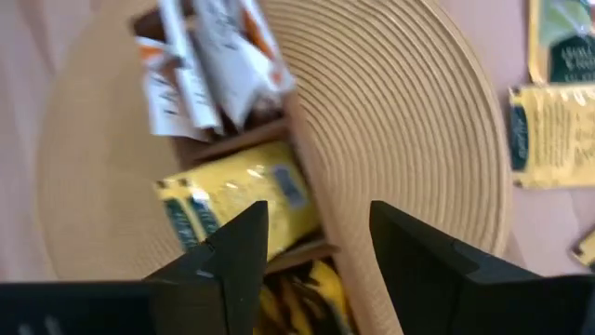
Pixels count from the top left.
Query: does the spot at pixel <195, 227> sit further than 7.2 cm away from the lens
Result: yes
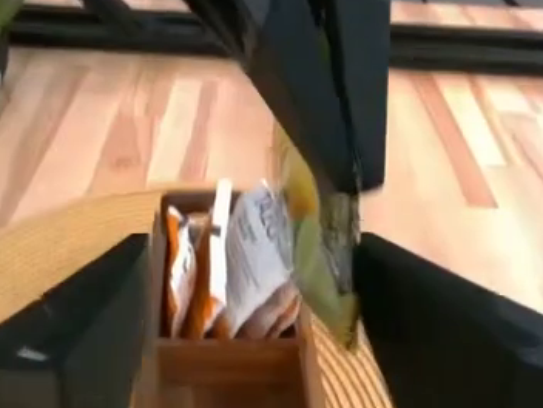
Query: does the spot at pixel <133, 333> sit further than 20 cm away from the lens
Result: no
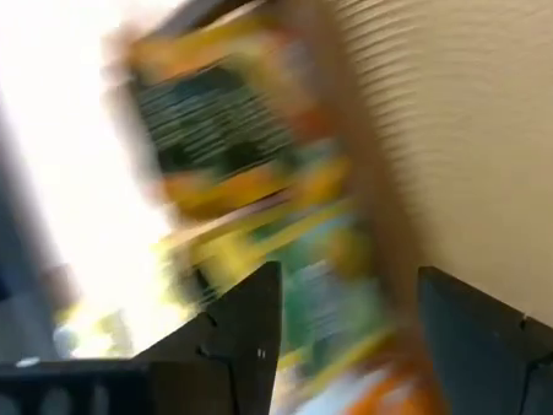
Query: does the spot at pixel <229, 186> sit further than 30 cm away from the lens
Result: no
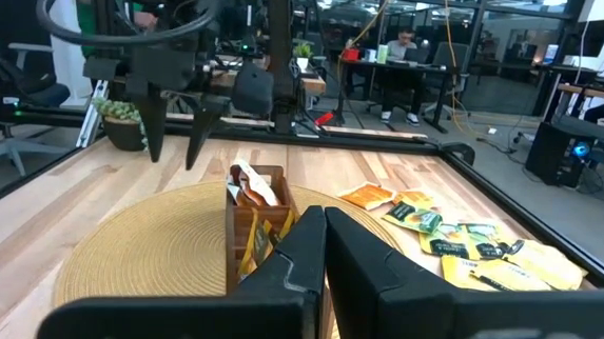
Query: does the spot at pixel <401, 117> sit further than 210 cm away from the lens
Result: yes
